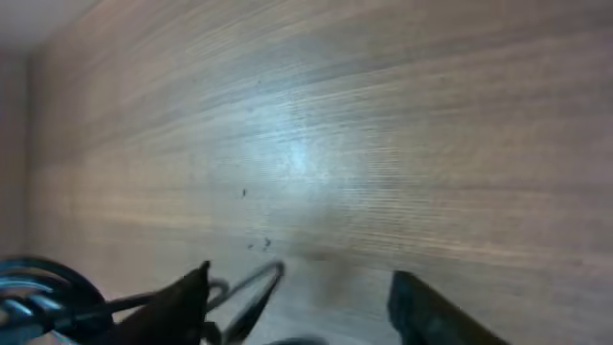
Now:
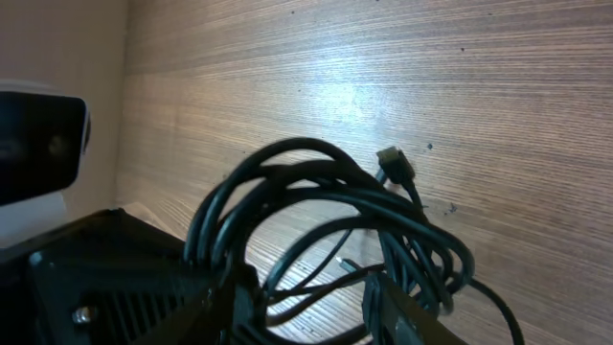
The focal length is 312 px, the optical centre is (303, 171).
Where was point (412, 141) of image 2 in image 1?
[233, 190]
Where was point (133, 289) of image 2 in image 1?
moved
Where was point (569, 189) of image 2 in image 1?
[332, 209]
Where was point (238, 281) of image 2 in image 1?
on the gripper
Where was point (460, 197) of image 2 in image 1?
[270, 232]
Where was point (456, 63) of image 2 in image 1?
[249, 121]
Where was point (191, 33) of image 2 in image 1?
[76, 123]
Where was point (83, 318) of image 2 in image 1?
out of view
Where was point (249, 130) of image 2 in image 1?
[126, 204]
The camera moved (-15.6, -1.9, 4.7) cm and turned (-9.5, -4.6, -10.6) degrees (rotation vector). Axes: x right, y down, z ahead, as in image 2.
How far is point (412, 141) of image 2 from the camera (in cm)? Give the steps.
In image 1: (233, 190)
Lens distortion: small
Without the rotation = (233, 190) rotated by (9.5, 4.6, 10.6) degrees = (261, 128)
Disparity in x = 261 - 412 = -151 px
Pixels from centre = 261 - 303 = -42 px
Depth = (focal length * move right - pixels from centre * move ahead) / disparity = (312 * (-15.6) - (-42) * 4.7) / (-151) = (-4867.2 - (-197.4)) / (-151) = -4669.8 / (-151) = 30.9 cm
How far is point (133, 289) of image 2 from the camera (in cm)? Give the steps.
In image 1: it moved, so can't triangulate
Estimated depth: about 11.4 cm
